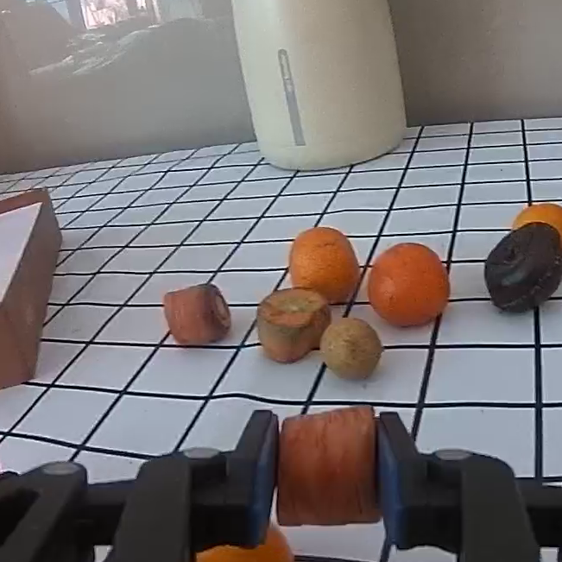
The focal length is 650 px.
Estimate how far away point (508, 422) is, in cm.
23.3
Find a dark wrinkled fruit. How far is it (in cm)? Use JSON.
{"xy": [521, 267], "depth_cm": 28.2}
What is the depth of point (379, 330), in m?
0.304
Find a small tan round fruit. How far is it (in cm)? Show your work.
Position in the image: (349, 344)
Opposite edges: (321, 340), (379, 356)
Size in the image = sqrt((379 - 321)^2 + (356 - 340)^2) = 60 px
Real size ≈ 2.5 cm
Depth = focal length * real size / size in the image = 650 * 2.5 / 60 = 27.1 cm
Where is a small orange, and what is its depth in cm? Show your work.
Position in the image: (407, 290)
Opposite edges: (408, 243), (408, 326)
Size in the image = 326 - 243 = 83 px
Real size ≈ 3.9 cm
Depth = focal length * real size / size in the image = 650 * 3.9 / 83 = 30.5 cm
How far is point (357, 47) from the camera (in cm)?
48.6
